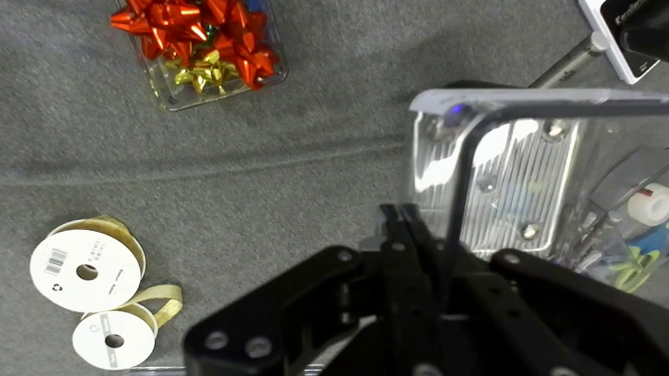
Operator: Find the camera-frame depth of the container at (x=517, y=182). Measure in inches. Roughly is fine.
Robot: 7 inches
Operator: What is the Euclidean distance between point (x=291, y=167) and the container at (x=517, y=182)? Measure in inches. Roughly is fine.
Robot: 10 inches
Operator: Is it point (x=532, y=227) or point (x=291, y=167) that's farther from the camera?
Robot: point (x=291, y=167)
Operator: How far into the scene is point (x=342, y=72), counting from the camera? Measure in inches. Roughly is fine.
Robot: 15 inches
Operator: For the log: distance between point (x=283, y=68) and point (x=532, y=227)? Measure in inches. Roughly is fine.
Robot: 10 inches
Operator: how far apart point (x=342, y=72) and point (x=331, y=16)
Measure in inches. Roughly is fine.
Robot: 2 inches
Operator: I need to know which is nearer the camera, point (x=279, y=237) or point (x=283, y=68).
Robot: point (x=283, y=68)
